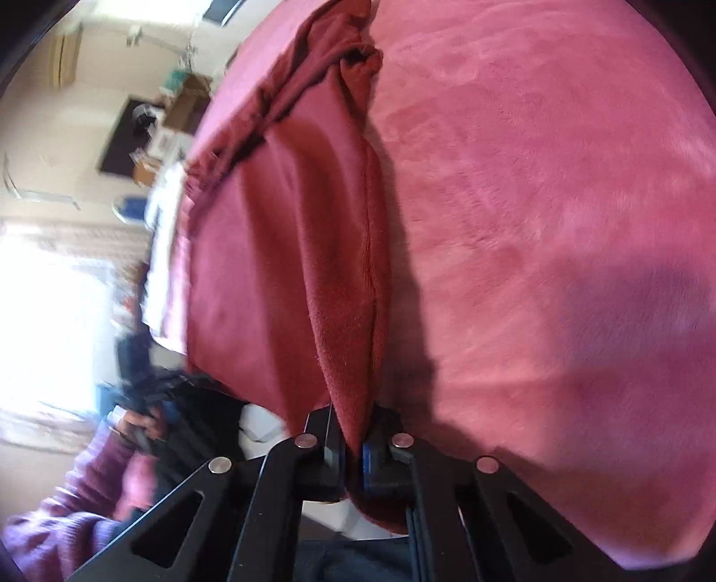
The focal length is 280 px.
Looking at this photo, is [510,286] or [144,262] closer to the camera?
[510,286]

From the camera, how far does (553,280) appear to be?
0.246ft

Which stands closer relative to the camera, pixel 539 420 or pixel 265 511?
pixel 265 511

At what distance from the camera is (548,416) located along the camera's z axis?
0.07 metres

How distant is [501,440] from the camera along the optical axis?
8.4 cm

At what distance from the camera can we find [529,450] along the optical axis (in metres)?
0.08

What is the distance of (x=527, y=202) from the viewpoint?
0.264ft

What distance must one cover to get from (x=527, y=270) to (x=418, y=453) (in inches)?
2.78

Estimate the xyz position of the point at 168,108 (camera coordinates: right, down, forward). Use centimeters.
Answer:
(-146.3, -160.5, 135.5)

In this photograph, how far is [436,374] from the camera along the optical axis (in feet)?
0.35

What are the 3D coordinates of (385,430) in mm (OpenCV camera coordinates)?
(11, 41, 91)

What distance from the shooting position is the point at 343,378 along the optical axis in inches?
3.68

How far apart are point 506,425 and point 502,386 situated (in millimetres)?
15

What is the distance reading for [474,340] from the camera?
9.7 cm

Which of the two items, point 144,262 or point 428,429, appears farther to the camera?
point 144,262

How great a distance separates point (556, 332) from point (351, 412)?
0.07 meters

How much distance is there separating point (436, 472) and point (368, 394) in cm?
3.7
